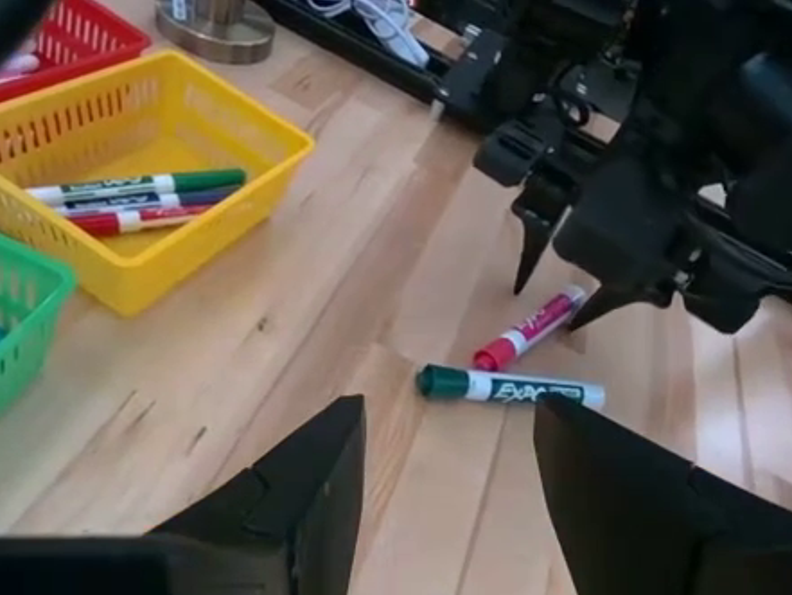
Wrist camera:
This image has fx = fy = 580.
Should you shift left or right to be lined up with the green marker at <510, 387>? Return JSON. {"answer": "right"}
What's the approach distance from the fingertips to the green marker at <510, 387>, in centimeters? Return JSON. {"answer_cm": 20.5}
